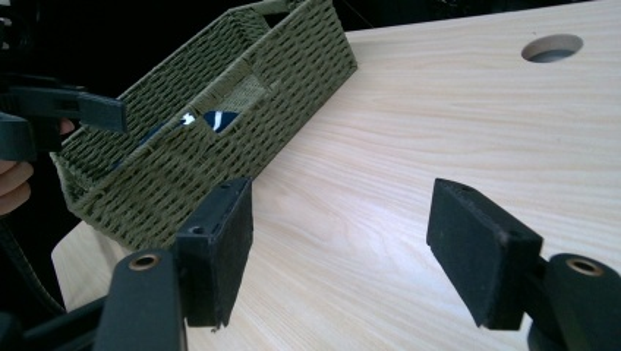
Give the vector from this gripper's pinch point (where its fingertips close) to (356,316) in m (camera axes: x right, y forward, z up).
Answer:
(0.025, 0.118, -0.096)

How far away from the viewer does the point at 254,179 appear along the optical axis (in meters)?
0.393

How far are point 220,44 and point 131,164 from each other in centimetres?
36.1

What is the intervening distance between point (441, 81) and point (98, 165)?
507 millimetres

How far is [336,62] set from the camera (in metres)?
0.437

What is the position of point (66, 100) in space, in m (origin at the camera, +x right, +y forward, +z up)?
(-0.185, 0.240, 0.057)

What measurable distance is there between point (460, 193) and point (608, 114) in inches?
10.03

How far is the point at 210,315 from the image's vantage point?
0.071 metres

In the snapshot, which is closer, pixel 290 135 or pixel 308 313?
pixel 308 313

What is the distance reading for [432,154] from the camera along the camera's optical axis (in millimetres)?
299

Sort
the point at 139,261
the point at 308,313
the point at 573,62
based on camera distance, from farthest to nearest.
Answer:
the point at 573,62
the point at 308,313
the point at 139,261

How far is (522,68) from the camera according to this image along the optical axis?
0.322 m

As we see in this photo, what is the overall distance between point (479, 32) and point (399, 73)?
10.8cm

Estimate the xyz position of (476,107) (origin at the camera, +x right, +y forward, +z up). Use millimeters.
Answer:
(165, 314, 67)

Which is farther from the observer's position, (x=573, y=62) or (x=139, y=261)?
(x=573, y=62)

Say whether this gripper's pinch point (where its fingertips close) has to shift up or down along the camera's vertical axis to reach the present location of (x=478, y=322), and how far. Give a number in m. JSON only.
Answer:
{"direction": "down", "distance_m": 0.028}

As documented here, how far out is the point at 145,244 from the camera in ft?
1.085

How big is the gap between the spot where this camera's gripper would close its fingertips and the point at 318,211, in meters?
0.205

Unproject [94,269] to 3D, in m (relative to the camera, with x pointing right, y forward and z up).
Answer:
(-0.296, 0.435, -0.130)

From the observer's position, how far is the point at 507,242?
0.065m

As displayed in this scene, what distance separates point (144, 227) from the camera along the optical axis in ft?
1.060

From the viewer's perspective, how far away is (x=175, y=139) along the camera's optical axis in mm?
322

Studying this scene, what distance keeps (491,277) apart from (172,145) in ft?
1.029

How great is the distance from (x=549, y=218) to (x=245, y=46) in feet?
1.850

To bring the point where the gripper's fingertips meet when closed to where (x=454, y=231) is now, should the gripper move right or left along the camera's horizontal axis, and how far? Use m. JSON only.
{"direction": "right", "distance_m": 0.030}

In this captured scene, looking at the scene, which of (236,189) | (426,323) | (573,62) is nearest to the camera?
(236,189)
